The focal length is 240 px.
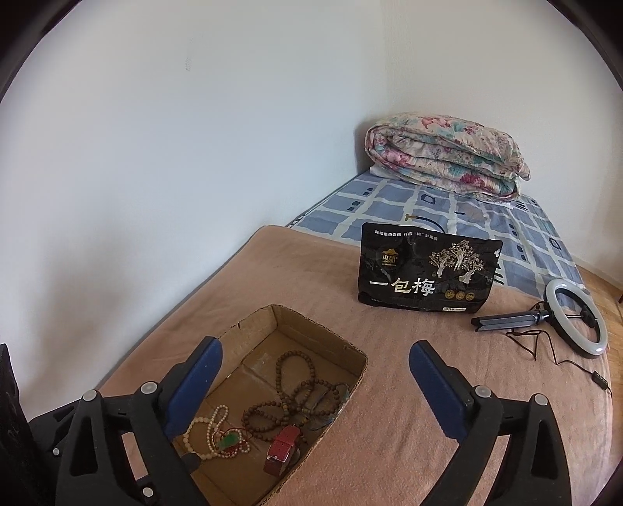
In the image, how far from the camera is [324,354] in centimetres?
32.5

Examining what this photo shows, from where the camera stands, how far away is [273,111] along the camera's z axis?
19.47 inches

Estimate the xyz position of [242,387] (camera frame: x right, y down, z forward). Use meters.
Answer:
(-0.098, 0.162, 0.293)

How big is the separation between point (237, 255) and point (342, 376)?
36.1cm

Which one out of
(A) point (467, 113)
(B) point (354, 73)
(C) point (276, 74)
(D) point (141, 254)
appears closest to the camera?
(D) point (141, 254)

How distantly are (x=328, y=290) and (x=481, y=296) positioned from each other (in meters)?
0.28

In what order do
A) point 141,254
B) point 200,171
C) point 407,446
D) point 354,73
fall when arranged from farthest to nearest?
point 354,73 > point 200,171 > point 141,254 > point 407,446

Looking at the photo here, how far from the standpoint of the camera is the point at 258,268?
0.50 meters

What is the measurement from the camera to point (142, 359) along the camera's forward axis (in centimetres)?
32.0

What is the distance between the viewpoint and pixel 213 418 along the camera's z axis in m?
0.25

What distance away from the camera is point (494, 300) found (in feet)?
1.24

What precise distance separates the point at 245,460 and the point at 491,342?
0.41 m

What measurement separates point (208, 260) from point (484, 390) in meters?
0.52

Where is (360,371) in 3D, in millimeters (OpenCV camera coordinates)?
(60, 131, 286)

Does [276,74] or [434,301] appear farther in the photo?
[276,74]

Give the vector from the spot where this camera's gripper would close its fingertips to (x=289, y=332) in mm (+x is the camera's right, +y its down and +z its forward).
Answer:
(-37, 56, 221)

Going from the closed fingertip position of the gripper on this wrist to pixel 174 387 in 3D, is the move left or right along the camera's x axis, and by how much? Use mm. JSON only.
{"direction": "left", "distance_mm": 51}

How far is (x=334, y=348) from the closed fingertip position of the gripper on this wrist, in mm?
188

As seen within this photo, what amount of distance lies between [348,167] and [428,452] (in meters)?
0.99

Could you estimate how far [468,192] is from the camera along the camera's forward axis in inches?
32.45

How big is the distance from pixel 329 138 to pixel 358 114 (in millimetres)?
289

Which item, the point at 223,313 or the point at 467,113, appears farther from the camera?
the point at 467,113

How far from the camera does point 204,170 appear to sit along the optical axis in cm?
40.3

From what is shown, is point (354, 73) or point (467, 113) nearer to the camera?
point (354, 73)

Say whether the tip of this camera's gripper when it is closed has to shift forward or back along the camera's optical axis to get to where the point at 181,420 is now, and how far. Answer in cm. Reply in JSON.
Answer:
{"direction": "back", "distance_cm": 6.5}

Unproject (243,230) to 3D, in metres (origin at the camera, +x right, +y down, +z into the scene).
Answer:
(-0.169, -0.096, 0.552)

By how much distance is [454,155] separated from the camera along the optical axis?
2.527ft
